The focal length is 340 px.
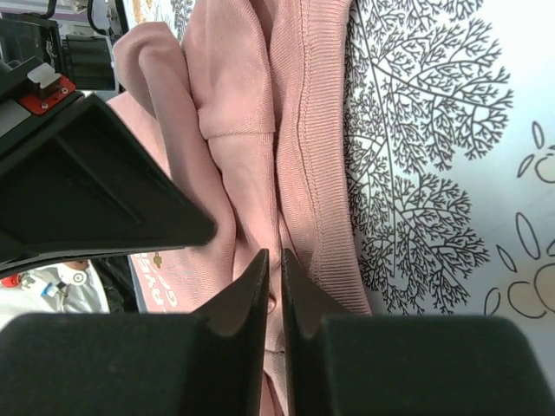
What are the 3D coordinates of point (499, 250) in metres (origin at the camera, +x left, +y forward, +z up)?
(-0.051, 0.077, -0.009)

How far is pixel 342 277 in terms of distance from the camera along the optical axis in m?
0.12

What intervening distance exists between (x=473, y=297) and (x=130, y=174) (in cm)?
13.5

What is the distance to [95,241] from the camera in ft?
0.44

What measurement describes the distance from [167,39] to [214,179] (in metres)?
0.08

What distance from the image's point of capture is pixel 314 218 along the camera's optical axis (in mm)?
126

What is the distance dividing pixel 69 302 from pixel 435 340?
3.994 ft

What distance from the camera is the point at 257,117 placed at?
0.452 feet

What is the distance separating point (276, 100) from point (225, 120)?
2.9 cm

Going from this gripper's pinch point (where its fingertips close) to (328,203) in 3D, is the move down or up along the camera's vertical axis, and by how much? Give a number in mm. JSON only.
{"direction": "up", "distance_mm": 22}

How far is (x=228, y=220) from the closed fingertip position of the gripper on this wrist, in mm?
34

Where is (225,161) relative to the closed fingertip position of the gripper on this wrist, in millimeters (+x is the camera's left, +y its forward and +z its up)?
(24, 13, 43)

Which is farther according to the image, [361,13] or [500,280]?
[361,13]

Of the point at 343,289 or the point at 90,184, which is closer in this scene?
the point at 343,289

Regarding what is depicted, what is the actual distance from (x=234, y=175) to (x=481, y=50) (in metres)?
0.11

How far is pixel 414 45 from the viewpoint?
0.284ft

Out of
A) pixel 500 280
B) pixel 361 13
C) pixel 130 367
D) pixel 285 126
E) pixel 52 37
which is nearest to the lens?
pixel 130 367

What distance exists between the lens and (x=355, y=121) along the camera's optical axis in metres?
0.11

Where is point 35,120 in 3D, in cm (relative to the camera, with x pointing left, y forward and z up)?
(8.7, 12.1, 3.3)

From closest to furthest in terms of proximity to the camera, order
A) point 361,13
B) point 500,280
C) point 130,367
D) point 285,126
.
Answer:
1. point 130,367
2. point 500,280
3. point 361,13
4. point 285,126

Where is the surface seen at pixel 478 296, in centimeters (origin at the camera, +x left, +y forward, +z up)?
(-4.9, 8.3, -2.1)

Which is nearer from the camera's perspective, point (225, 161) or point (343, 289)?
point (343, 289)

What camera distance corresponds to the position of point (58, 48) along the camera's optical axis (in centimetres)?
36.9

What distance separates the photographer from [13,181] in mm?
123

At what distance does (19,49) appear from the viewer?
339 millimetres

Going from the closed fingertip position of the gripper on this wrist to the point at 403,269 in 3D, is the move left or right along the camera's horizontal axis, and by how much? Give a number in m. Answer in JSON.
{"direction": "right", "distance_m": 0.039}
